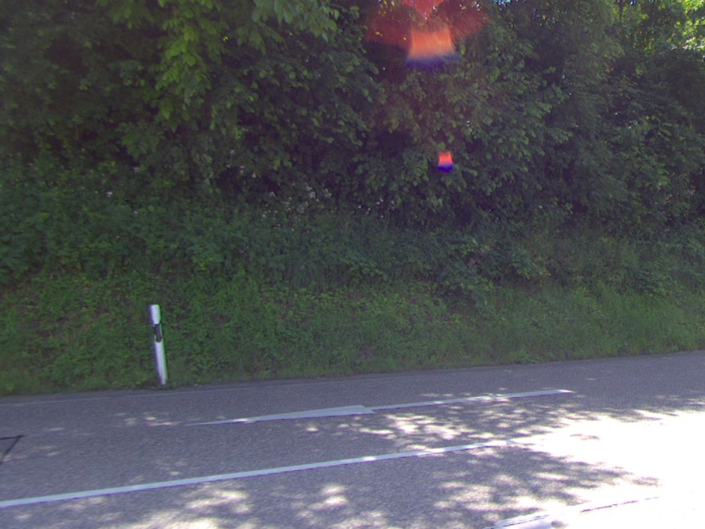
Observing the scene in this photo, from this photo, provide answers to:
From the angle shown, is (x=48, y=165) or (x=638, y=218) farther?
(x=638, y=218)

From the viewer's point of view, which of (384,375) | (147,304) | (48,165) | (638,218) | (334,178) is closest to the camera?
(384,375)

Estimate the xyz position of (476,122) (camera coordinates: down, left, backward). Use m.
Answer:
(-2.87, -2.60, -13.47)

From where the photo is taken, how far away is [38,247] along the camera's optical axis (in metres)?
11.0

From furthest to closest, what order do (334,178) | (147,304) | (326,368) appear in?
1. (334,178)
2. (147,304)
3. (326,368)

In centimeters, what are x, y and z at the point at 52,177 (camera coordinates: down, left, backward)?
(-134, 476, -1151)

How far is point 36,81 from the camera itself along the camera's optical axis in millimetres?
13065

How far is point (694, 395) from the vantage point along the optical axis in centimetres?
728

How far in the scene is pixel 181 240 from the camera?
11779mm

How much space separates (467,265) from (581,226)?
505 centimetres

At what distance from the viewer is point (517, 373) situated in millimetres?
8861

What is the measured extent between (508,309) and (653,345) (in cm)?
295

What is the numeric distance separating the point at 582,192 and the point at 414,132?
5.35 m

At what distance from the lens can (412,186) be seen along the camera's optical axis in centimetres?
1435

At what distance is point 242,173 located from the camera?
42.8ft

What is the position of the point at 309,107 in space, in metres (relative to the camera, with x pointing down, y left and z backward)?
(-2.76, 0.74, -12.31)

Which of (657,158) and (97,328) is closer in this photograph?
(97,328)

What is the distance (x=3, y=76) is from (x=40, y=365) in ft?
16.1

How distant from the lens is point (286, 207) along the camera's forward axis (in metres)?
13.1

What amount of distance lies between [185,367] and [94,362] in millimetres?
1143

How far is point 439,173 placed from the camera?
15.3m

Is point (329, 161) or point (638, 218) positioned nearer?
point (329, 161)

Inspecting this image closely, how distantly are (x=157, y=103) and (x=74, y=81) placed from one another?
142 centimetres
